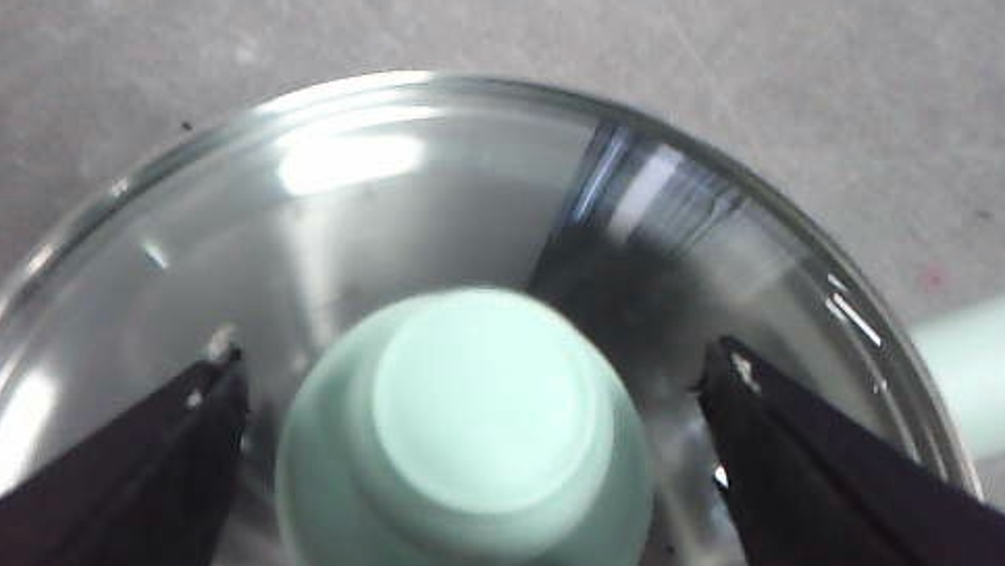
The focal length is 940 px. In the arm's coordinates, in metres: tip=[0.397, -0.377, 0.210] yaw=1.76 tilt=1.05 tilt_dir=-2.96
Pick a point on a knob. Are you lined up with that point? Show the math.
Knob: at (475, 454)
Going straight down, the gripper lands at: (485, 371)
Offset right in the picture: about -0.001 m
Offset up in the picture: about -0.016 m
Picture right, in the arm's axes = (cos(yaw), sin(yaw)) = (cos(1.76), sin(1.76)) = (-0.188, 0.982)
Picture up, in the arm's axes = (-sin(yaw), cos(yaw)) = (-0.982, -0.188)
Move = offset right * picture right + offset up * picture up = -0.001 * (-0.188, 0.982) + (-0.016) * (-0.982, -0.188) = (0.016, 0.002) m
New position = tip + move = (0.397, -0.377) + (0.016, 0.002) = (0.413, -0.375) m
Length of the move = sqrt(0.016^2 + 0.002^2) = 0.016 m
Lined up (within 0.02 m)? 0.016 < 0.02, so yes
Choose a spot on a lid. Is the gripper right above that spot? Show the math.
Lid: at (400, 186)
Going straight down, the gripper lands at: (485, 371)
Offset right in the picture: about -0.015 m
Offset up in the picture: about 0.052 m
Picture right, in the arm's axes = (cos(yaw), sin(yaw)) = (cos(1.76), sin(1.76)) = (-0.188, 0.982)
Picture up, in the arm's axes = (-sin(yaw), cos(yaw)) = (-0.982, -0.188)
Move = offset right * picture right + offset up * picture up = -0.015 * (-0.188, 0.982) + 0.052 * (-0.982, -0.188) = (-0.048, -0.025) m
New position = tip + move = (0.397, -0.377) + (-0.048, -0.025) = (0.349, -0.402) m
Length of the move = sqrt((-0.048)^2 + (-0.025)^2) = 0.054 m
Lined up (within 0.02 m)? 0.054 >= 0.02, so no
